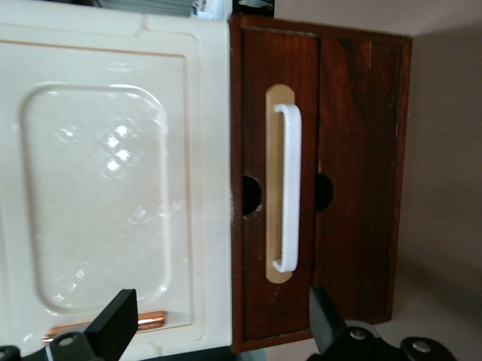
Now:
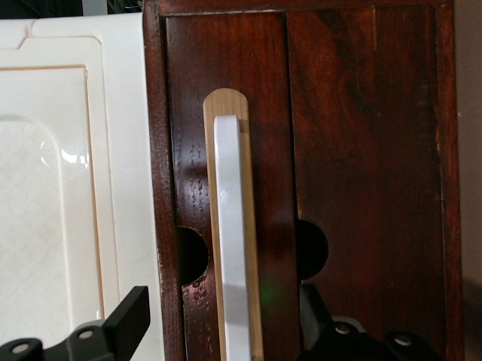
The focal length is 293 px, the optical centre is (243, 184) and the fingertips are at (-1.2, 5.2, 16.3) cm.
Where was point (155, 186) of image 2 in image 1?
[232, 147]
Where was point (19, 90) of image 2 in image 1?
[135, 69]
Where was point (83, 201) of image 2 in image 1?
[179, 155]
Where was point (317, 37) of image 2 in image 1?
[338, 57]
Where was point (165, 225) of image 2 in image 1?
[236, 174]
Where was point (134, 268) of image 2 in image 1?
[213, 204]
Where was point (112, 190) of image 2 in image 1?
[201, 149]
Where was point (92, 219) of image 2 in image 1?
[185, 168]
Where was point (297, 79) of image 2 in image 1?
[324, 83]
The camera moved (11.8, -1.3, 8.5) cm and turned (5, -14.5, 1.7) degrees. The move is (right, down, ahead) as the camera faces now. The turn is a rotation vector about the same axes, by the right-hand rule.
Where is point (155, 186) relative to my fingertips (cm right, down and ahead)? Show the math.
In image 1: (232, 147)
Lens distortion: small
Corrected for the turn = (232, 147) rotated by (-5, 14.5, -1.7) degrees = (306, 172)
Disparity in x = 306 - 155 = 151 px
Pixels from centre = 306 - 243 = 63 px
Depth = (focal length * move right - pixels from centre * move ahead) / disparity = (293 * 11.8 - 63 * 8.5) / 151 = (3457.4 - 535.5) / 151 = 2921.9 / 151 = 19.4 cm
Right of the camera = (x - centre x) * depth / focal length = (155 - 243) * 19.4 / 293 = -5.8 cm
Down from the camera = (y - centre y) * depth / focal length = (186 - 184) * 19.4 / 293 = 0.1 cm
From the fingertips = (right, down, depth) - fingertips = (-5.8, 0.1, 19.4) - (-1.2, 5.2, 16.3) = (-4.6, -5.1, 3.1) cm
Between the fingers? no
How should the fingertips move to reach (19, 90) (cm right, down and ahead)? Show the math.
In image 1: (135, 69)
Lens distortion: small
Corrected for the turn = (135, 69) rotated by (-5, 14.5, -1.7) degrees = (213, 105)
Disparity in x = 213 - 19 = 194 px
Pixels from centre = 213 - 243 = -30 px
Depth = (focal length * move right - pixels from centre * move ahead) / disparity = (293 * 11.8 - (-30) * 8.5) / 194 = (3457.4 - (-255)) / 194 = 3712.4 / 194 = 19.1 cm
Right of the camera = (x - centre x) * depth / focal length = (19 - 243) * 19.1 / 293 = -14.6 cm
Down from the camera = (y - centre y) * depth / focal length = (90 - 184) * 19.1 / 293 = -6.1 cm
From the fingertips = (right, down, depth) - fingertips = (-14.6, -6.1, 19.1) - (-1.2, 5.2, 16.3) = (-13.4, -11.3, 2.8) cm
Between the fingers? no
